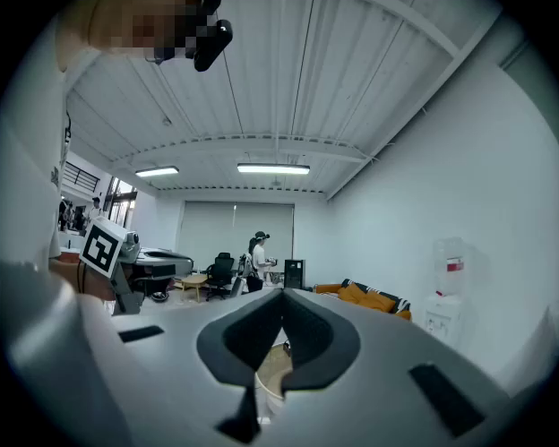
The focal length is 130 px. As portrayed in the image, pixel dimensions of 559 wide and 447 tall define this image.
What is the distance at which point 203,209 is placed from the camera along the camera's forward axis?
4.118m

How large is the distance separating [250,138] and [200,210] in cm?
317.5

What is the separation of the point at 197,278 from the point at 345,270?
3.614 metres

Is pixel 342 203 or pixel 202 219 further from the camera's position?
pixel 202 219

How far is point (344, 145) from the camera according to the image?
1960mm

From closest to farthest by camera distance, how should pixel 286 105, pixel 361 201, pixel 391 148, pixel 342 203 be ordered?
pixel 286 105
pixel 391 148
pixel 361 201
pixel 342 203

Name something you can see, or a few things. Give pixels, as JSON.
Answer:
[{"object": "table", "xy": [267, 369]}]

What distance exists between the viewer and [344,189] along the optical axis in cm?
317.2

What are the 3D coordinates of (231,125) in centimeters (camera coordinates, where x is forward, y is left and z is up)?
(169.6, 71.6, 144.7)

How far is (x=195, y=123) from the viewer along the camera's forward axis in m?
1.560

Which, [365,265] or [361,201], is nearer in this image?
[365,265]

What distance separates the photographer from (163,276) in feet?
0.600

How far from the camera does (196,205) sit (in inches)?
163.09

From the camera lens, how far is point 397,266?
142.6cm

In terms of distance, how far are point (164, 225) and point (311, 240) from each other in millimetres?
4825

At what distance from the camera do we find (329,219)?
155.57 inches

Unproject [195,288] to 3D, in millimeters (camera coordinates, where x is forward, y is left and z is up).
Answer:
(3363, 2437, -1898)

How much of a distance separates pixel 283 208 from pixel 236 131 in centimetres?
268.5
